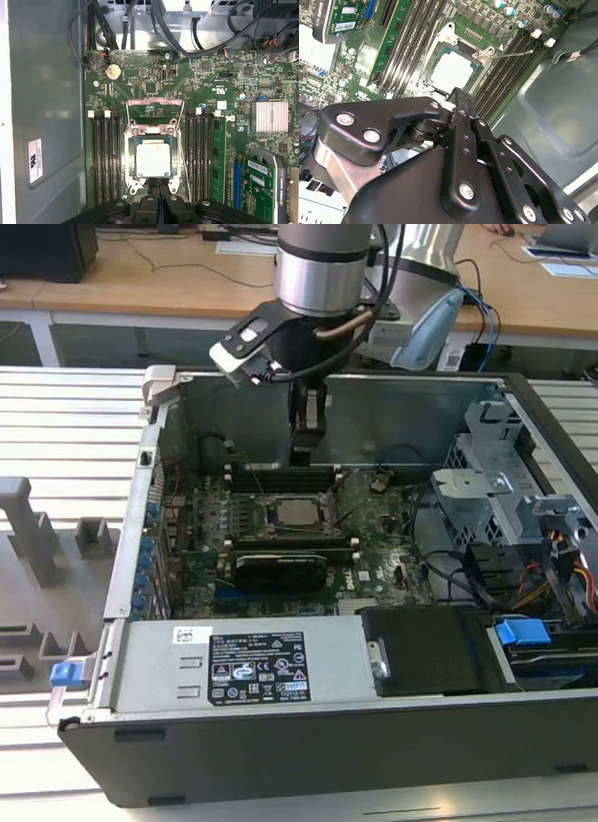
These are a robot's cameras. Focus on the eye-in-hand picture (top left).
- Pick the nearer of the expansion card at [264, 181] and the cpu cover at [141, 102]. Answer in JSON.
- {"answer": "expansion card"}
- Can you tell how far the finned heatsink at [269, 115] is from the camera in millimetres? Answer in JSON.
- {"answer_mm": 242}
- Farther one, the spot at [240, 66] or the case wall at [44, 103]? Answer in JSON.
- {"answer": "spot at [240, 66]"}
- Between the expansion card at [264, 181] and the cpu cover at [141, 102], what's the distance in millimetres? Answer in JSON.
- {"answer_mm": 167}
- Is the spot at [58, 38] at less than 300 mm from the camera? Answer in JSON.
- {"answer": true}
